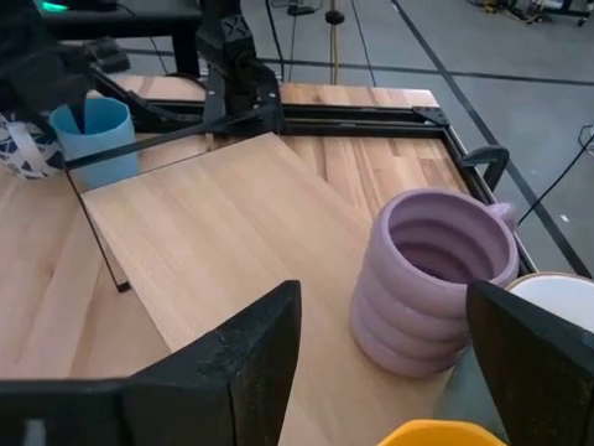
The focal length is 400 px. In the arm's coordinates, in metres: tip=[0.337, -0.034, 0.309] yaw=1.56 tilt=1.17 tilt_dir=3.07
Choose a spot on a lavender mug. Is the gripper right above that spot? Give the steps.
Lavender mug: at (443, 242)
Where the gripper would land: below the image
Offset right in the image ≈ 0.068 m
Offset up in the image ≈ 0.126 m
Image right, in the arm's axes = (cos(yaw), sin(yaw)) = (cos(1.56), sin(1.56)) = (0.011, 1.000)
Image up, in the arm's axes = (-sin(yaw), cos(yaw)) = (-1.000, 0.011)
Move = offset right × image right + offset up × image up = 0.068 × (0.011, 1.000) + 0.126 × (-1.000, 0.011) = (-0.125, 0.069) m
New position = tip + move = (0.337, -0.034) + (-0.125, 0.069) = (0.212, 0.035) m
Length of the move = √((-0.125)² + 0.069²) = 0.143 m
Lined up (within 0.02 m)? 0.143 ≥ 0.02, so no
